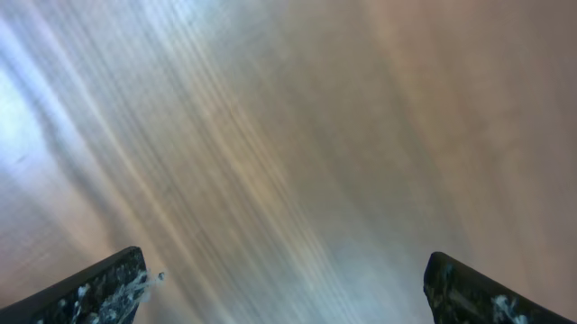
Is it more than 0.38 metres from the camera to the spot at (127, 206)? No.
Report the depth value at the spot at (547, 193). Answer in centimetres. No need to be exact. 30 centimetres.
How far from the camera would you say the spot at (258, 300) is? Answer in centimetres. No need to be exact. 24 centimetres.
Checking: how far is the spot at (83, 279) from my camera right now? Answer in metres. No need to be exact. 0.07 metres.
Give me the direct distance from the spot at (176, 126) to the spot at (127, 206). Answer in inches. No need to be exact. 3 inches.
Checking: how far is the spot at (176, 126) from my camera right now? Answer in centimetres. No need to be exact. 21 centimetres.
